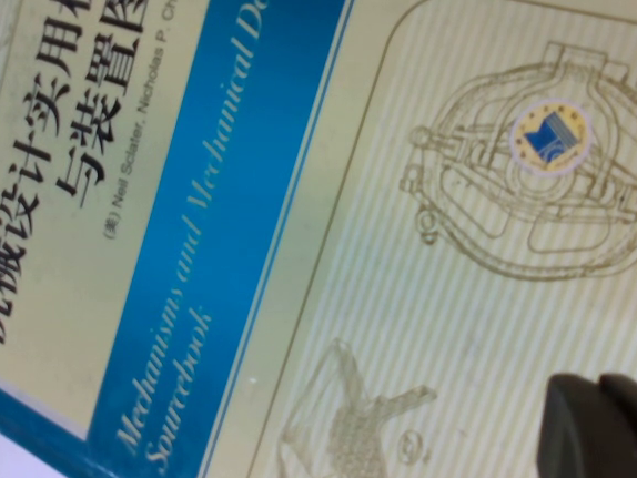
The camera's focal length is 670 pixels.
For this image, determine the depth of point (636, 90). approximately 150 millimeters
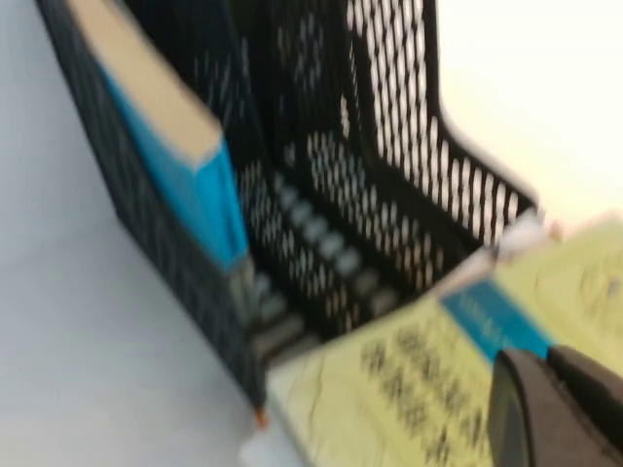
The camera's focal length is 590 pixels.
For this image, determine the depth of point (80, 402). approximately 451 millimeters
